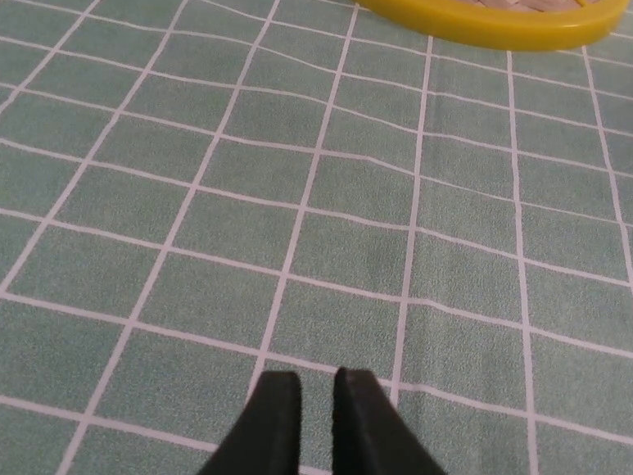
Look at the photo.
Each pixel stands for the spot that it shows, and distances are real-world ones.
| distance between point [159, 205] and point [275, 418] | 0.21 m |
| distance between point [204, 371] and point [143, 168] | 0.10 m |
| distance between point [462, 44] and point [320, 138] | 0.14 m |
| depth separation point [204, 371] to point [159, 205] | 0.05 m |
